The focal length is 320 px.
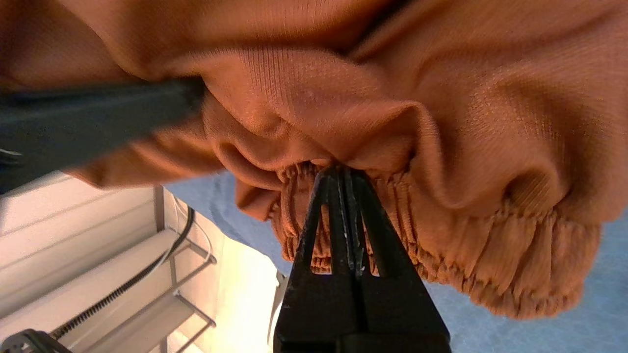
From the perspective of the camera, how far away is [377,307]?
0.072 metres

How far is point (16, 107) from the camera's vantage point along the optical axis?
80mm

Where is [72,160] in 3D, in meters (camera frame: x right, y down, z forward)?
(-0.074, -0.005, 0.094)

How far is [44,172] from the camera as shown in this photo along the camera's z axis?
90 mm

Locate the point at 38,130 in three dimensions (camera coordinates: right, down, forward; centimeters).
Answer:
(-7.5, -1.3, 8.4)

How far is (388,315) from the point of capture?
0.228 ft

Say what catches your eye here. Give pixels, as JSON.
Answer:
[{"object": "garment", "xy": [441, 98]}]

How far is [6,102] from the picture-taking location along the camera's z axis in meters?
0.080

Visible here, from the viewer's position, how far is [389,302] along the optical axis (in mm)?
72

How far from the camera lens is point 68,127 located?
90 millimetres

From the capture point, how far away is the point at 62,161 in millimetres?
92
